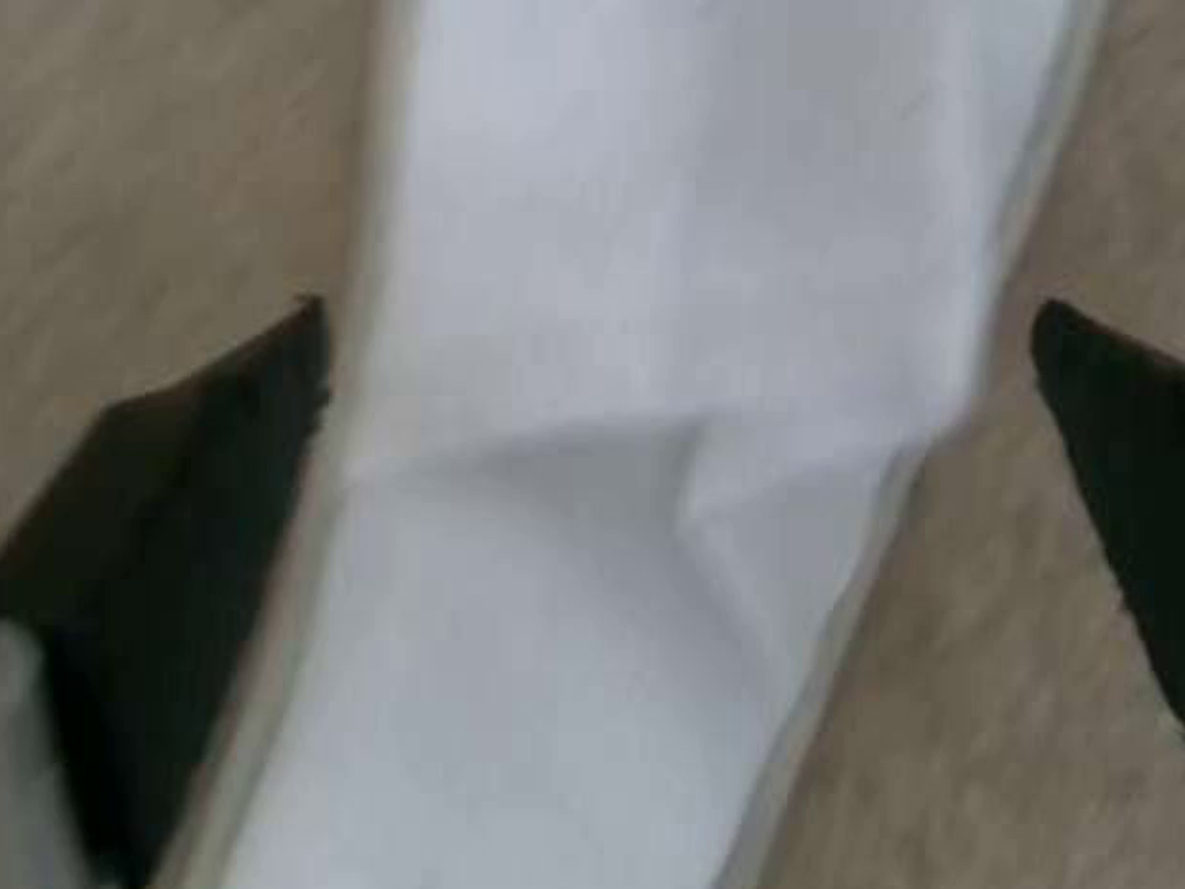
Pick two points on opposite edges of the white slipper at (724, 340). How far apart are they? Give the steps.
Physical span: about 10.6 cm
Edges: (365, 268), (974, 391)
Span in the image = sqrt((974 - 365)^2 + (391 - 268)^2) = 621 px
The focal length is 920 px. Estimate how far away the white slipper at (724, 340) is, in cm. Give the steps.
Distance = focal length * physical span / span in the image = 920 * 10.6 / 621 = 15.7 cm
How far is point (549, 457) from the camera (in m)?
0.154
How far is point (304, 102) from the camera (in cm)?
14.9
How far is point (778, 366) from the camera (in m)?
0.155
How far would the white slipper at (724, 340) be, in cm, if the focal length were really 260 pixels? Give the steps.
Distance = focal length * physical span / span in the image = 260 * 10.6 / 621 = 4.4 cm
